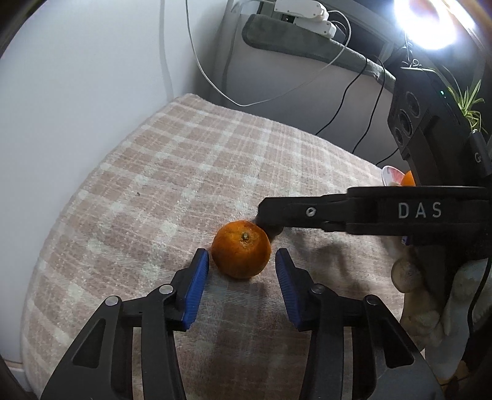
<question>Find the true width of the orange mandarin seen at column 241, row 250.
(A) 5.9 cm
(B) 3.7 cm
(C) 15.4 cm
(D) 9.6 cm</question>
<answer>B</answer>
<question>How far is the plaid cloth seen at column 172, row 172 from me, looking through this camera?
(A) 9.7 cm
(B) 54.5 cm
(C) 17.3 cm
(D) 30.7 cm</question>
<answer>C</answer>
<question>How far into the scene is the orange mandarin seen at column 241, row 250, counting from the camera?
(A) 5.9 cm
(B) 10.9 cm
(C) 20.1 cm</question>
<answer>B</answer>
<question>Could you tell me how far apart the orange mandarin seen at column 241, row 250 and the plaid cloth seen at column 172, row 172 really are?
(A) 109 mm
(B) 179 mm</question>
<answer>A</answer>
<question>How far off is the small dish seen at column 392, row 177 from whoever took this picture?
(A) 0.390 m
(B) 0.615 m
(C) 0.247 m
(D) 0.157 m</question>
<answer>C</answer>
